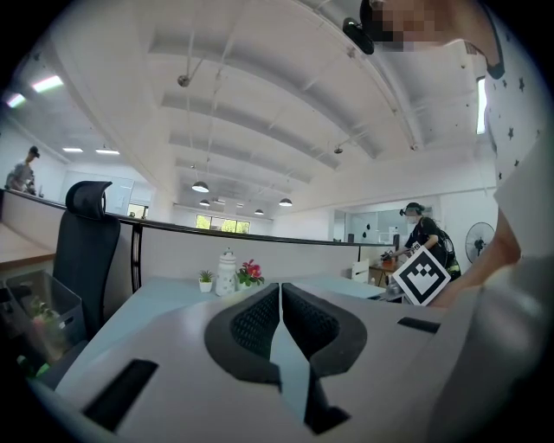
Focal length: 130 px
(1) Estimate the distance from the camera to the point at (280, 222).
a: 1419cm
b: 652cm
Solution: b
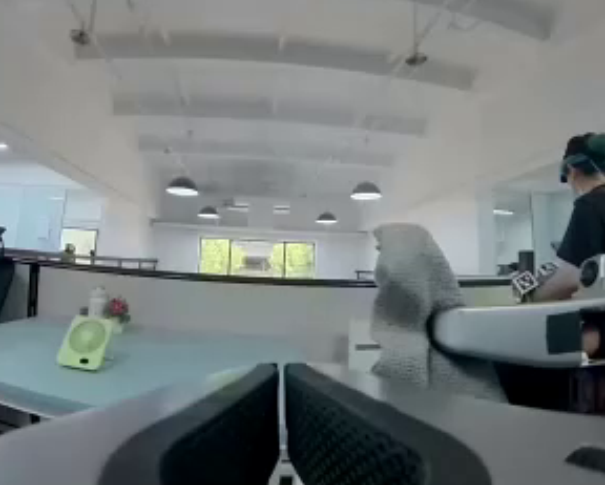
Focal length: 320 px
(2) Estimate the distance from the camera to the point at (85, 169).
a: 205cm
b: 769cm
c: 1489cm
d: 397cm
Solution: d
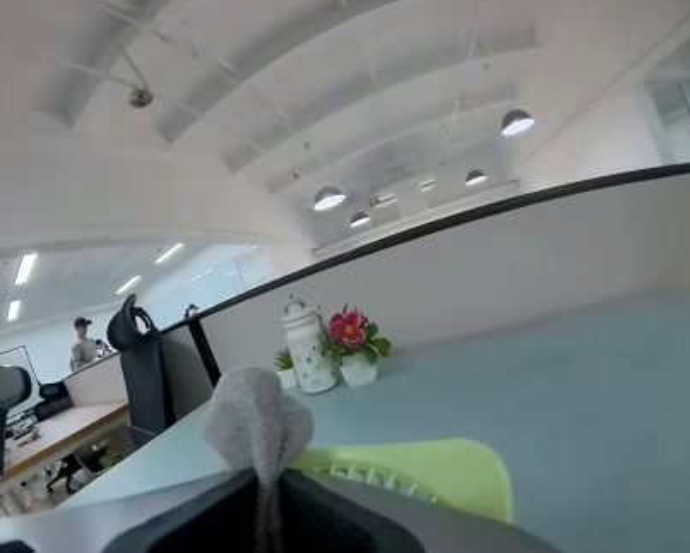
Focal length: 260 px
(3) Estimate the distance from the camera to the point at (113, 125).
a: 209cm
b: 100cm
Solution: a
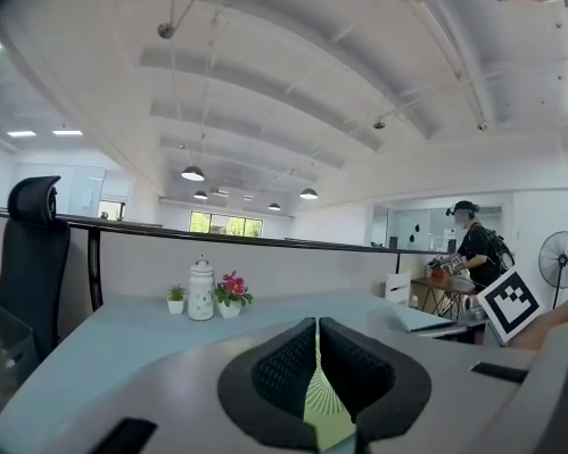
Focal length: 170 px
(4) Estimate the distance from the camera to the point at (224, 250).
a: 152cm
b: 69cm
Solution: b
